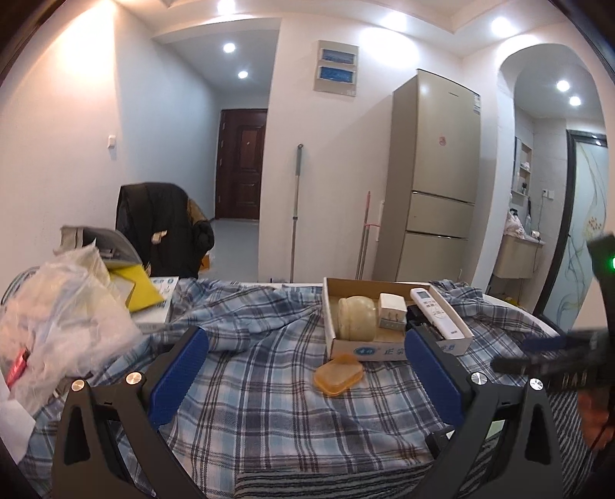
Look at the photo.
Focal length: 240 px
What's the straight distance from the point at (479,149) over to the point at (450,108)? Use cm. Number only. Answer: 33.9
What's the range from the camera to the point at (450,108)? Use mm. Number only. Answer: 1047
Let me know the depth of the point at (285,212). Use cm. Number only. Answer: 173.9
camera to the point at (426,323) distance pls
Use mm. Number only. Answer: 364
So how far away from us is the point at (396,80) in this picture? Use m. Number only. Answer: 1.388
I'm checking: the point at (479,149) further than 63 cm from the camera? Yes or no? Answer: Yes.
